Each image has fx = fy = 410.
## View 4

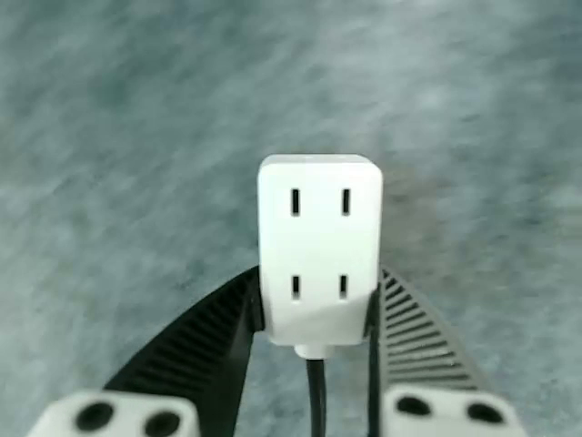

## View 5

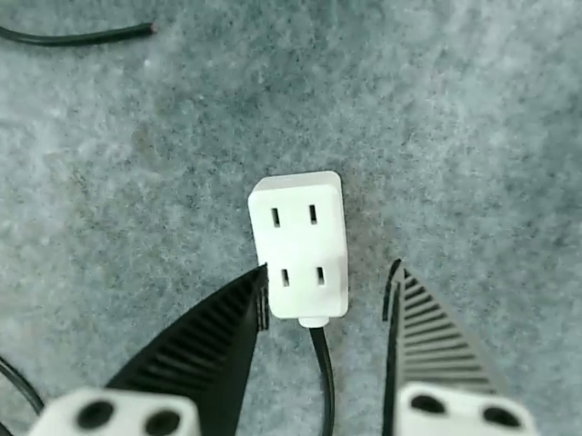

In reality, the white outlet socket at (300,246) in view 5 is 29 mm wide.
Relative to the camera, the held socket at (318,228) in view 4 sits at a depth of 102 mm.
